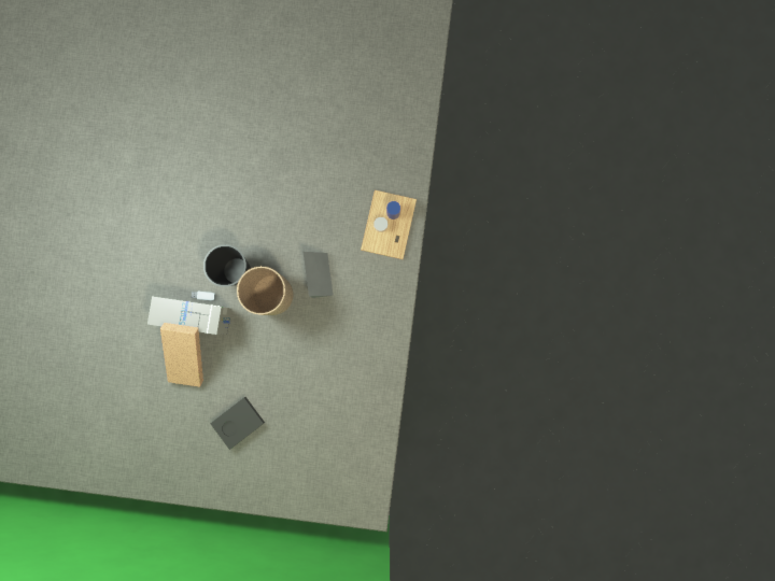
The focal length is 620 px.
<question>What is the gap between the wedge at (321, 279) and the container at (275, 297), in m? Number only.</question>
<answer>0.034</answer>
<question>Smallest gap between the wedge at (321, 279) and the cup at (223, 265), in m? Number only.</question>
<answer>0.105</answer>
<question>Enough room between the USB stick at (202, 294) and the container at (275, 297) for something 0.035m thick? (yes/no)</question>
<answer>yes</answer>
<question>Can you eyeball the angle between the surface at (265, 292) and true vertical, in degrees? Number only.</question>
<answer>90</answer>
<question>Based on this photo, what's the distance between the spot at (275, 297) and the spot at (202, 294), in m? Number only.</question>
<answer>0.139</answer>
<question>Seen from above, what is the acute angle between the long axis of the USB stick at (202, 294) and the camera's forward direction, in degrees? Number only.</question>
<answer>87</answer>
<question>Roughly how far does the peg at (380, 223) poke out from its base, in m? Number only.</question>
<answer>0.020</answer>
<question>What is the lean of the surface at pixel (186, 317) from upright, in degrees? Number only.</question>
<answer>90</answer>
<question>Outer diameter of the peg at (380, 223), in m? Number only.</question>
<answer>0.027</answer>
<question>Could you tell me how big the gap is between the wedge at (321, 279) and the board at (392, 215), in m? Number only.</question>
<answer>0.066</answer>
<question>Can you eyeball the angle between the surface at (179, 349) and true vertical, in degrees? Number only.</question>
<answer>49</answer>
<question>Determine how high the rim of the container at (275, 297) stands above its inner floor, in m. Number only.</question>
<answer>0.115</answer>
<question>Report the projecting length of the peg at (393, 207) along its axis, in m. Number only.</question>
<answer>0.048</answer>
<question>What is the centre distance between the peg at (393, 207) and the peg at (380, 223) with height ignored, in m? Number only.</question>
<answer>0.035</answer>
